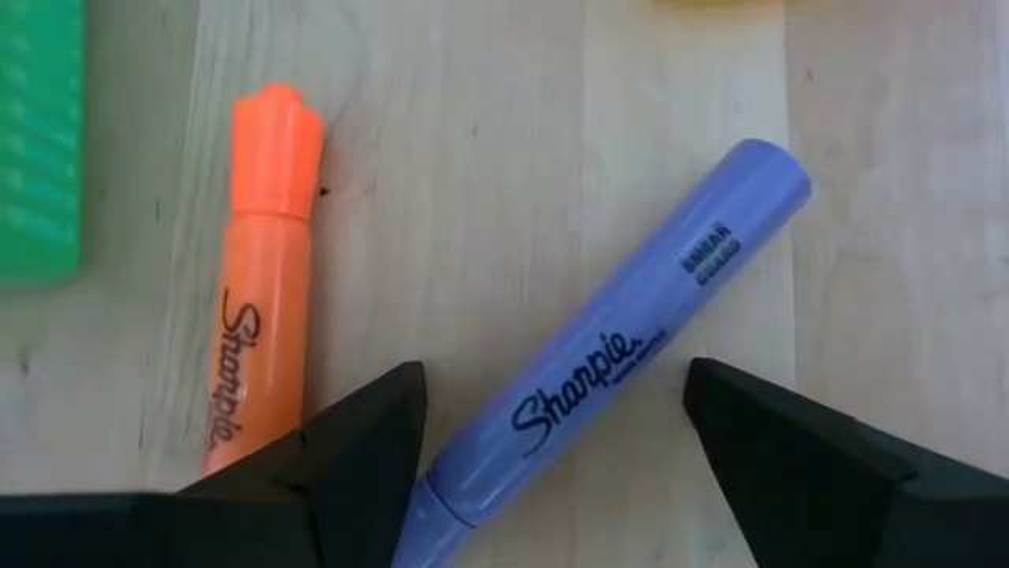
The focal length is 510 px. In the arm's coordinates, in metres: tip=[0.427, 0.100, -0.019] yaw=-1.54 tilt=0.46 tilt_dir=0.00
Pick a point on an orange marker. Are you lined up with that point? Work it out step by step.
Orange marker: at (259, 270)
Spot straight below the gripper: (555, 378)
Error right in the picture ≈ -0.055 m
Error up in the picture ≈ 0.021 m
Picture right, in the arm's axes = (cos(yaw), sin(yaw)) = (cos(-1.54), sin(-1.54)) = (0.031, -1.000)
Picture up, in the arm's axes = (-sin(yaw), cos(yaw)) = (1.000, 0.031)
Move = error right × picture right + error up × picture up = -0.055 × (0.031, -1.000) + 0.021 × (1.000, 0.031) = (0.019, 0.056) m
New position = tip + move = (0.427, 0.100) + (0.019, 0.056) = (0.446, 0.156) m
Distance to move = √(0.019² + 0.056²) = 0.059 m
Lined up (within 0.02 m)? 0.059 ≥ 0.02, so no
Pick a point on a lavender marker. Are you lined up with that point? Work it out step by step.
Lavender marker: at (632, 341)
Spot straight below the gripper: (555, 378)
Error right in the picture ≈ 0.012 m
Error up in the picture ≈ 0.008 m
Picture right, in the arm's axes = (cos(yaw), sin(yaw)) = (cos(-1.54), sin(-1.54)) = (0.031, -1.000)
Picture up, in the arm's axes = (-sin(yaw), cos(yaw)) = (1.000, 0.031)
Move = error right × picture right + error up × picture up = 0.012 × (0.031, -1.000) + 0.008 × (1.000, 0.031) = (0.008, -0.012) m
New position = tip + move = (0.427, 0.100) + (0.008, -0.012) = (0.435, 0.088) m
Distance to move = √(0.008² + (-0.012)²) = 0.014 m
Lined up (within 0.02 m)? 0.014 < 0.02, so yes
